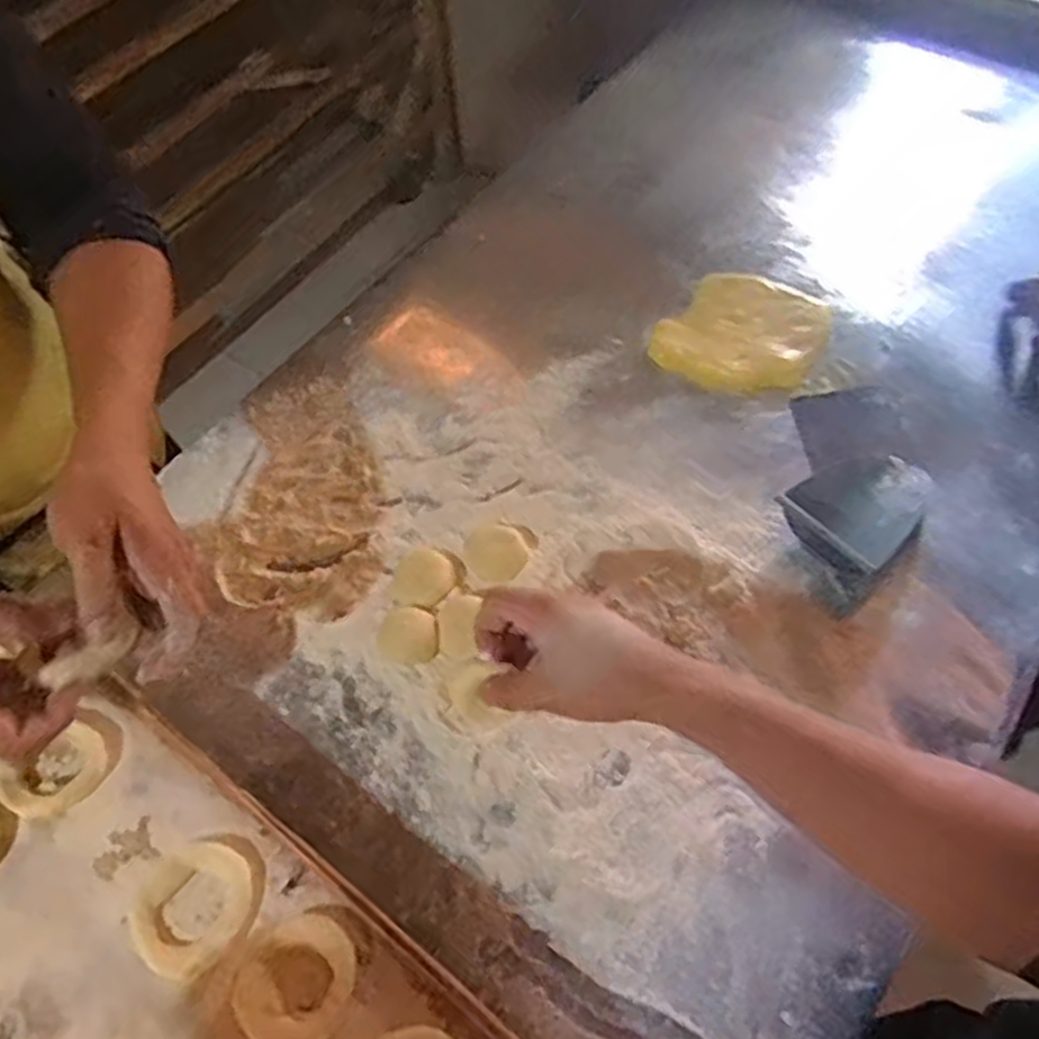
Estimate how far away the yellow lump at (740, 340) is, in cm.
73.5
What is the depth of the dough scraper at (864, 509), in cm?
62.7
